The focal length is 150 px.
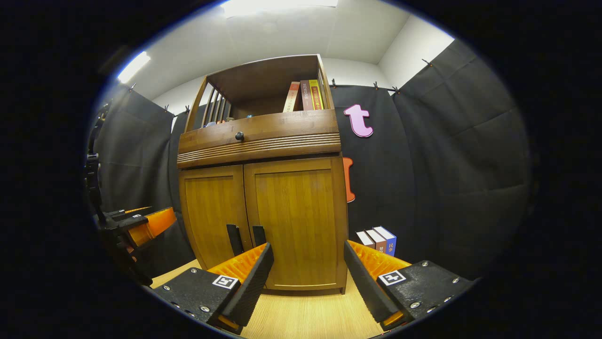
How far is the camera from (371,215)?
885 millimetres

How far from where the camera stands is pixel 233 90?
29.36 inches

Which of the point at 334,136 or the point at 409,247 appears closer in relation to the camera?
the point at 334,136

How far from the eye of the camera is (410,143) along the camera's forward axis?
0.922 metres

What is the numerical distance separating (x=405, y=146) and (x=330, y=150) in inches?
34.14

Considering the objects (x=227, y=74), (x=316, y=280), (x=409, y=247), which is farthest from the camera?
(x=409, y=247)

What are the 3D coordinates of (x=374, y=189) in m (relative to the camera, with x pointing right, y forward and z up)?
(0.471, 0.902, -0.120)

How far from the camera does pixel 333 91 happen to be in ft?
3.326

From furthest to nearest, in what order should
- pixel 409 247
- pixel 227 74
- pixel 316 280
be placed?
pixel 409 247 > pixel 227 74 > pixel 316 280

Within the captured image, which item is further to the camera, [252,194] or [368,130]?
[368,130]

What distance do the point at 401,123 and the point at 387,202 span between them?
700mm

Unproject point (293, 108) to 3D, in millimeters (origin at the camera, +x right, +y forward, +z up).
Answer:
(-39, 596, 321)

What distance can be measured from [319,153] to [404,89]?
123.3 cm

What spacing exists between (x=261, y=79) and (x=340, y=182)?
78.1 cm

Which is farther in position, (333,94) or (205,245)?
(333,94)

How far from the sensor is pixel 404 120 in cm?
95.2

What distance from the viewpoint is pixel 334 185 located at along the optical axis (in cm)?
40.5

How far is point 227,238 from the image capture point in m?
0.410

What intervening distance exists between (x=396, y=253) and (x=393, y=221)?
0.316m

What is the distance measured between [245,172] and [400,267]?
0.433m

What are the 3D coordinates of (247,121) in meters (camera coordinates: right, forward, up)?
(-0.178, 0.436, 0.190)

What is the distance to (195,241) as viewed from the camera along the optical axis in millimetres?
402

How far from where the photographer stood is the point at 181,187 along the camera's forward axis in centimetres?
41.4
